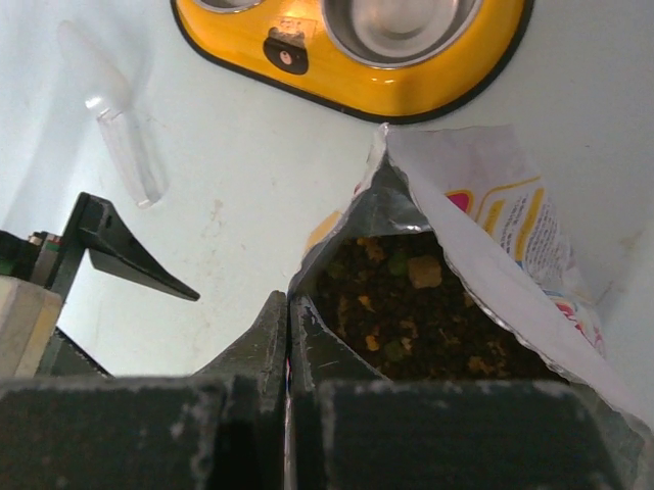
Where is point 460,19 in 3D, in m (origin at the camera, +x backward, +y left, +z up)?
(-0.380, -0.112, 0.190)

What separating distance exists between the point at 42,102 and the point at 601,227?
654mm

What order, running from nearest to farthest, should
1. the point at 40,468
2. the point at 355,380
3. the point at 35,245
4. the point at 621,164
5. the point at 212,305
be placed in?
the point at 40,468 < the point at 355,380 < the point at 35,245 < the point at 621,164 < the point at 212,305

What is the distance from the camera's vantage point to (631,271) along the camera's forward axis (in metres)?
0.381

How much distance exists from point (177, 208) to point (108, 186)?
106mm

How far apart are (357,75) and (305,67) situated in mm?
53

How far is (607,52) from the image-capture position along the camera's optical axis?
37.8cm

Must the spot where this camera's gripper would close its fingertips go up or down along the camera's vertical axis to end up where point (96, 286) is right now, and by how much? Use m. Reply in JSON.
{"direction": "down", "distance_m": 0.035}

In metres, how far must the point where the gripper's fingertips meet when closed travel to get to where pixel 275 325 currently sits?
0.042

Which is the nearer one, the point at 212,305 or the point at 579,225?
the point at 579,225

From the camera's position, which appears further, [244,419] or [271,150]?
[271,150]

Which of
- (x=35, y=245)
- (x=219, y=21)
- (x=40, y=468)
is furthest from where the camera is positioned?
(x=219, y=21)

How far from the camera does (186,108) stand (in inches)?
19.34

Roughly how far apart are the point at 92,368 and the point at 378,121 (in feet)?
1.535

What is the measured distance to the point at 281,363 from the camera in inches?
3.38

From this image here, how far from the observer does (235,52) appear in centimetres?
45.0

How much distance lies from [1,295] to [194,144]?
0.362 metres

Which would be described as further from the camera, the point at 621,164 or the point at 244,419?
the point at 621,164

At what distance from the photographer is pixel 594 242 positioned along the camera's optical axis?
387 millimetres

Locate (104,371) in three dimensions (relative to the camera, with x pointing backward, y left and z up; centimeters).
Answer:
(-54.5, 28.8, -16.4)

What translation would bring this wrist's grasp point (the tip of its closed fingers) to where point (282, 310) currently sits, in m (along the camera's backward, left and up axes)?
(0.029, -0.001, 0.000)

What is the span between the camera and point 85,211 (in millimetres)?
229

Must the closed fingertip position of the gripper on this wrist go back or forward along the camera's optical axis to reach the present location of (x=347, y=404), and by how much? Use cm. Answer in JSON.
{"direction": "back", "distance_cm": 11.6}

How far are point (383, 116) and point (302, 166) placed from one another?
94 mm

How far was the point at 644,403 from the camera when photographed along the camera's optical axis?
0.383 m

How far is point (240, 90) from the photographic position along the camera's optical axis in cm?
47.1

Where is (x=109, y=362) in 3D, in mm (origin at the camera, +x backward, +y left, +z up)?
(-541, 279, -152)
